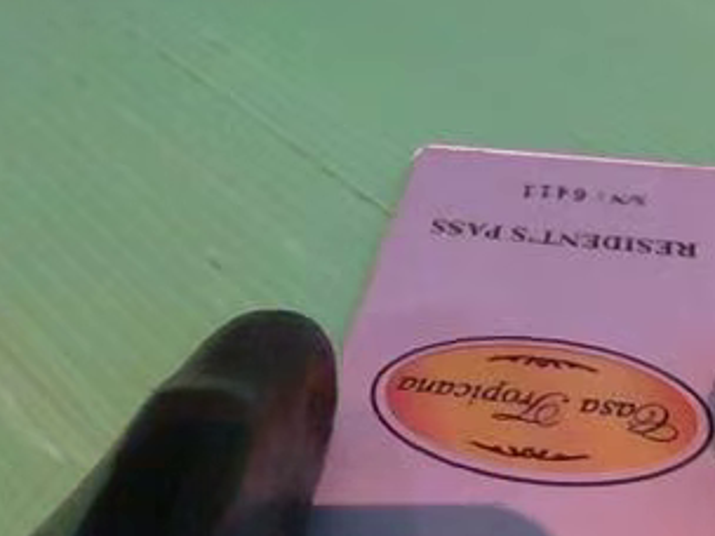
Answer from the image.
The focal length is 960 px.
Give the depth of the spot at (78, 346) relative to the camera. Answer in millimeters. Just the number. 138
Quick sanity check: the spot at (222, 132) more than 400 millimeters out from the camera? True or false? false
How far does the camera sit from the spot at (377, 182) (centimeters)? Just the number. 15.5
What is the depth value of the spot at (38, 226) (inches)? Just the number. 6.2
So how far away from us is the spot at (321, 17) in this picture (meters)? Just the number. 0.194
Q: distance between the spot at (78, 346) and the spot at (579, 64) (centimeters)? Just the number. 10.3
